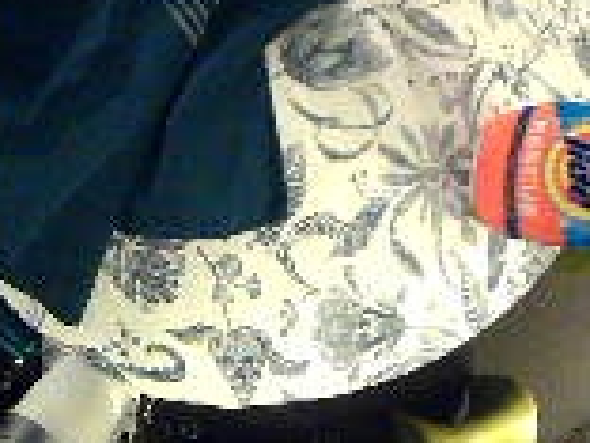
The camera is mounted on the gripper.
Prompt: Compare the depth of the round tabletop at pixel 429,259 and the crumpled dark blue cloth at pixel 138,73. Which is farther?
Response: The round tabletop is the more distant one.

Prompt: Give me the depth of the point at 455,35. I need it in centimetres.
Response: 21.4 cm.

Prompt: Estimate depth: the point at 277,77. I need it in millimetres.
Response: Roughly 210 mm from the viewpoint.

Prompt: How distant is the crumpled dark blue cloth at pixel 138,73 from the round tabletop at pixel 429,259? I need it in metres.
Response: It's about 0.269 m.

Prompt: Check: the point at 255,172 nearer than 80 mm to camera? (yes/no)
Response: No.

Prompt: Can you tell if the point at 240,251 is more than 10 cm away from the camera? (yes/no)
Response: Yes.

